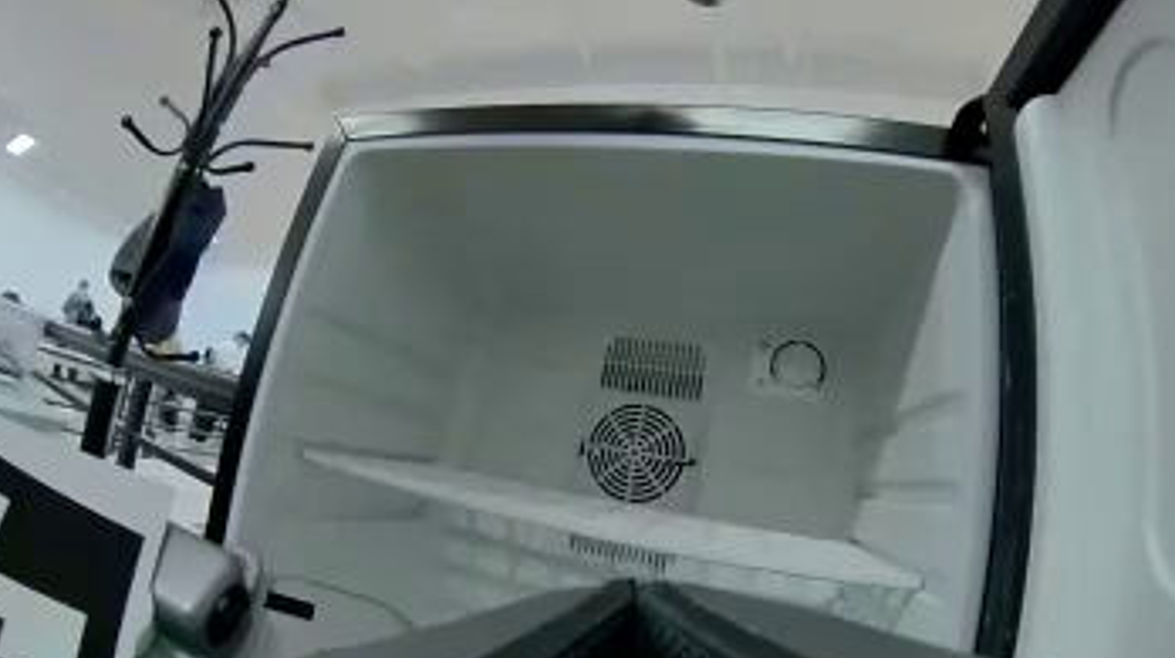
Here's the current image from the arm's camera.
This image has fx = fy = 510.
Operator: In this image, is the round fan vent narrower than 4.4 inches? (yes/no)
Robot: Yes
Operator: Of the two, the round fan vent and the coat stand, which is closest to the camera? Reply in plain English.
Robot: The closer one is the round fan vent.
